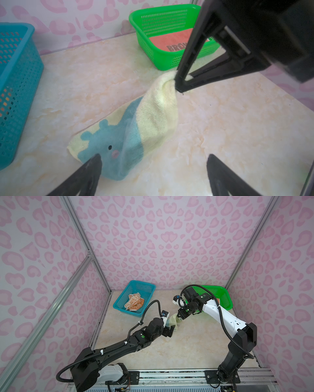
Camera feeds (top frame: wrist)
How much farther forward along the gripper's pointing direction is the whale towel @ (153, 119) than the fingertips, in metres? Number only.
0.048
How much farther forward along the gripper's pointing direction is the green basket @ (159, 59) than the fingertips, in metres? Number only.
0.299
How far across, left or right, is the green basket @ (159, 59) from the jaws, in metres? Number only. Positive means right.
+0.024
